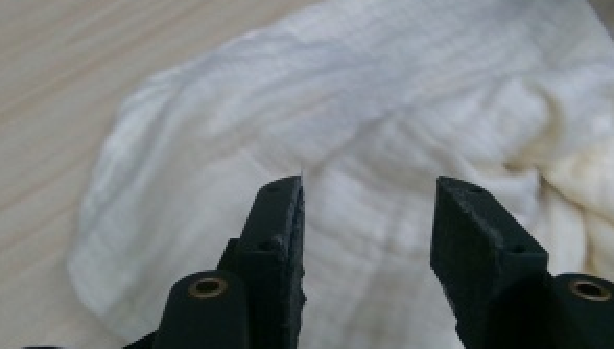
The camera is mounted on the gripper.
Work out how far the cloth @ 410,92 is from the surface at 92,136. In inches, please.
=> They're about 5 inches apart.
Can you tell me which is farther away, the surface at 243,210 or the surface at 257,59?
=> The surface at 257,59 is farther.
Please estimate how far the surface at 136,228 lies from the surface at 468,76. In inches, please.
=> Straight line: 7 inches.
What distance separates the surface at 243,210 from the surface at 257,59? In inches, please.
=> About 3 inches apart.
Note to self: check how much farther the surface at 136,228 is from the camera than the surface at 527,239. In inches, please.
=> Estimated 4 inches.
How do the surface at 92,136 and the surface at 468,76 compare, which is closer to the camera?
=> The surface at 92,136, by the look of it.
